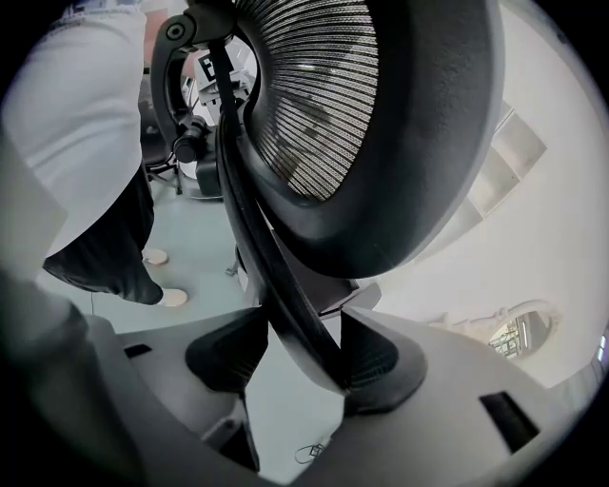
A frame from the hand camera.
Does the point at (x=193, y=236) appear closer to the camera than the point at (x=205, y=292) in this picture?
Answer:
nope
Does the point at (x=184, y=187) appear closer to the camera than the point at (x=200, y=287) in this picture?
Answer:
nope
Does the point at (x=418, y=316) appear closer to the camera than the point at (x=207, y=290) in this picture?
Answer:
nope
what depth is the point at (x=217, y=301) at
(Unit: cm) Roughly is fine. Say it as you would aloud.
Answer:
seventy-eight centimetres
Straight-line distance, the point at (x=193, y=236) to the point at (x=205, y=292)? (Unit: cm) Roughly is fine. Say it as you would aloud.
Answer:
forty-four centimetres
